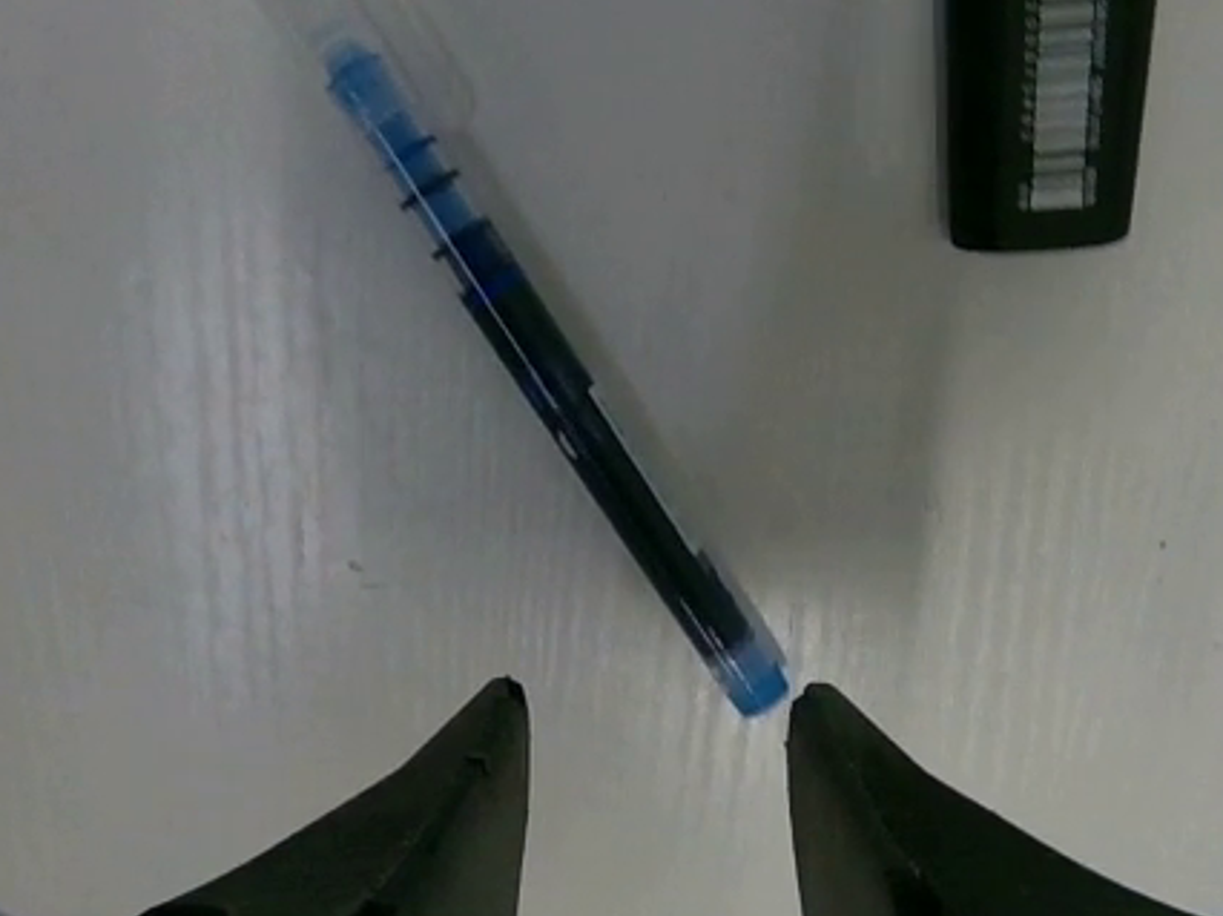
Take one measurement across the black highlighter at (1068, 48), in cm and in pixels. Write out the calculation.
Physical span ≈ 2.7 cm
Opposite edges: (934, 48), (1149, 48)
Span in pixels = 1149 - 934 = 215 px
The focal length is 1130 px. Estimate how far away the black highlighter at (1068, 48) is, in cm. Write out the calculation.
Depth = focal length * physical span / span in pixels = 1130 * 2.7 / 215 = 14.2 cm
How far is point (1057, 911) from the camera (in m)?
0.077
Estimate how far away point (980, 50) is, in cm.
14.1
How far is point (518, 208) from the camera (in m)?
0.158
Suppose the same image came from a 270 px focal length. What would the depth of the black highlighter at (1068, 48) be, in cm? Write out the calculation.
Depth = focal length * physical span / span in pixels = 270 * 2.7 / 215 = 3.4 cm
